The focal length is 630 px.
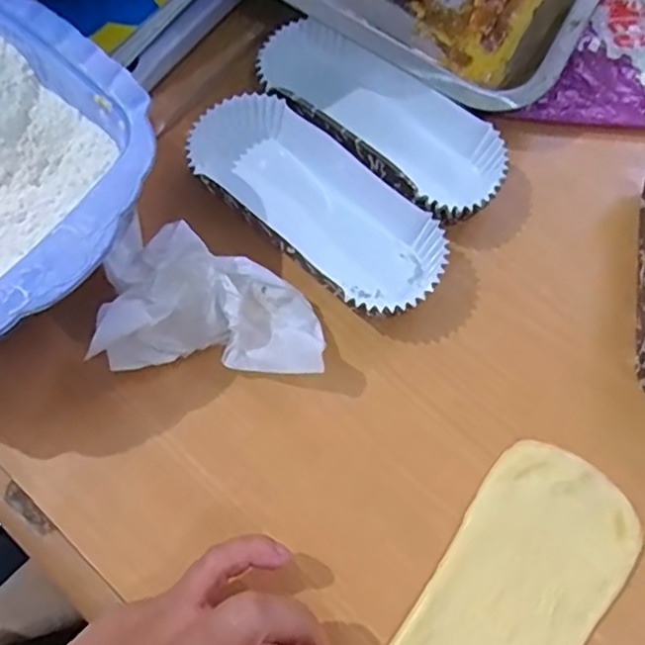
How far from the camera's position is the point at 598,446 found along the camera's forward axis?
11.94 inches

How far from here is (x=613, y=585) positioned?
27.6 cm

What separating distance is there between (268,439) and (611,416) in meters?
0.167

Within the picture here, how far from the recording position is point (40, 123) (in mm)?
321

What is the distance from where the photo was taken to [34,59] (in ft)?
1.020

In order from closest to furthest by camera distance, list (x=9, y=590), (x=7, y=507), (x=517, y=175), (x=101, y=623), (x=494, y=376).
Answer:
(x=101, y=623), (x=7, y=507), (x=494, y=376), (x=517, y=175), (x=9, y=590)

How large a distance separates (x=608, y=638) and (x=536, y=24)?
1.084ft

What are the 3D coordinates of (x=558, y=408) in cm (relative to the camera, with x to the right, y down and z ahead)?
(11.6, 4.2, 31.0)

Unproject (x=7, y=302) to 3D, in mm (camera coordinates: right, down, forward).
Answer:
(-121, -8, 243)

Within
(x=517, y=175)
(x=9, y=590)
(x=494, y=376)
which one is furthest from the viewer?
(x=9, y=590)

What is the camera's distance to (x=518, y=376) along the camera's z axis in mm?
317

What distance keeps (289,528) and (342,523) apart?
0.080 ft

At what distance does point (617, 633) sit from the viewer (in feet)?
0.892

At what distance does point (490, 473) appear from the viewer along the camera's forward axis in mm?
294

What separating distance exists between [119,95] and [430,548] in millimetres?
249

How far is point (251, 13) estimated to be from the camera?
0.389 meters

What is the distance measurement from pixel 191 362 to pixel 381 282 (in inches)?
4.19

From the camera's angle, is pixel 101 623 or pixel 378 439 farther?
pixel 378 439

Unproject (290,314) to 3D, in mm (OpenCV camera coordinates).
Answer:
(-16, -4, 310)

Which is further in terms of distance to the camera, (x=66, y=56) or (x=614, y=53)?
(x=614, y=53)

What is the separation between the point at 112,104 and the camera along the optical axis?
0.951ft

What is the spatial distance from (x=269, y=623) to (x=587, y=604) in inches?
5.59

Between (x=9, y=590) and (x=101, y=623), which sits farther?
(x=9, y=590)
